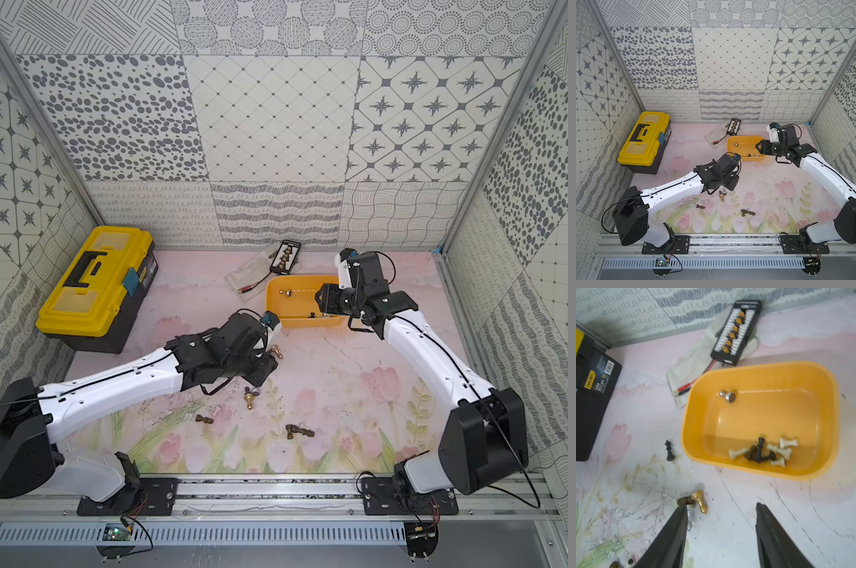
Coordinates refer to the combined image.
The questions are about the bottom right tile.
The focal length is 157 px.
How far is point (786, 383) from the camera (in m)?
0.282
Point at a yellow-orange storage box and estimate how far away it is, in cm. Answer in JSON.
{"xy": [689, 433], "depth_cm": 30.8}
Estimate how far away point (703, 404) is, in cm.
34.2
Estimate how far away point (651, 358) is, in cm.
50.4
